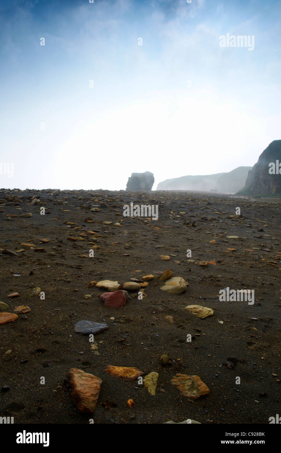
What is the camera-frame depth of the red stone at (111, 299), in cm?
325.6
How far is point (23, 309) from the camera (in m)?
2.883
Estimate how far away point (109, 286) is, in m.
3.631
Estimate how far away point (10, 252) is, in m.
4.605
